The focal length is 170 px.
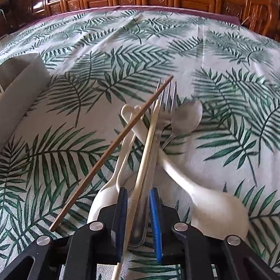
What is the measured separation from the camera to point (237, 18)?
0.718m

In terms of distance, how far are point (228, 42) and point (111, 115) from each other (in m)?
0.319

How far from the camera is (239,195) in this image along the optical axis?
13.4 centimetres

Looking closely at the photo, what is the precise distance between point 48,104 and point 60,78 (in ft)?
0.192

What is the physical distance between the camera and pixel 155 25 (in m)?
0.355

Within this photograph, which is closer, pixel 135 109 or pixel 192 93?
pixel 135 109

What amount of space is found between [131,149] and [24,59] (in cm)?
25.8

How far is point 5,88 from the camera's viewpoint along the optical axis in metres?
0.248

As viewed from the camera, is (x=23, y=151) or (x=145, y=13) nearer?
(x=23, y=151)

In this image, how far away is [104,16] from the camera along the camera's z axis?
0.447 meters

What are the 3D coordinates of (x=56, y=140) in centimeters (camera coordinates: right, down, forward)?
(-9.6, -0.1, 18.1)

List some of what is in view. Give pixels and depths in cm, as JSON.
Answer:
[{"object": "metal spoon", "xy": [188, 116], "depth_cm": 17.4}, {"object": "pale chopstick", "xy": [145, 155], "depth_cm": 15.1}, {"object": "metal fork", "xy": [166, 102], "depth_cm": 20.1}, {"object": "brown chopstick", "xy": [107, 152], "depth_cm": 15.3}]

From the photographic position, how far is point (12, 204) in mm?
139

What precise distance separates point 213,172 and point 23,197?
0.636 ft

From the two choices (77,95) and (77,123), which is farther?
(77,95)

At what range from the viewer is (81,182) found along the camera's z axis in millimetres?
151

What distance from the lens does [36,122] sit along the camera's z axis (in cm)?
19.9

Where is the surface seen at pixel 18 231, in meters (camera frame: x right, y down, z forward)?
(-0.123, 0.090, 0.123)
